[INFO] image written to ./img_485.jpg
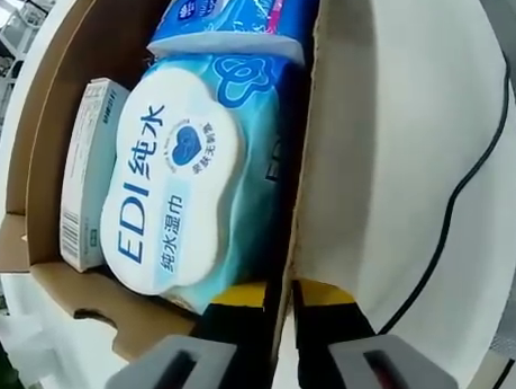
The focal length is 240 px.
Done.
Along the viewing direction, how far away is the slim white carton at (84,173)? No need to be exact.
11 cm
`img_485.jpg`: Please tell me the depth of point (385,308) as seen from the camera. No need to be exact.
12 cm
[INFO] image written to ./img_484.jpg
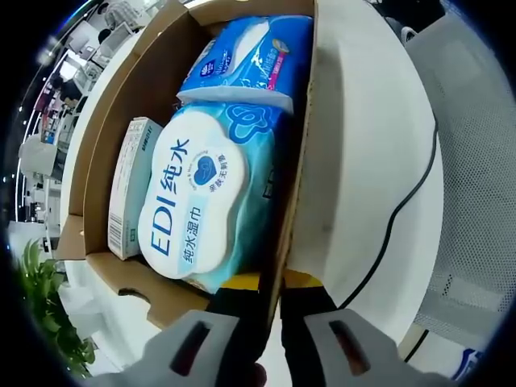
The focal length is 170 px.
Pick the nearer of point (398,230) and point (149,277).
point (149,277)
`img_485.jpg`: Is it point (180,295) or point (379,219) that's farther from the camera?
point (379,219)
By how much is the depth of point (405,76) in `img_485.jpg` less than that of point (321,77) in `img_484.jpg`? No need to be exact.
2 cm
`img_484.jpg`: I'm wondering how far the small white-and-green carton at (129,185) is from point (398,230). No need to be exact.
23 cm
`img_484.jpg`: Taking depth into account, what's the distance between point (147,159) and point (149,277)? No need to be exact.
9 cm
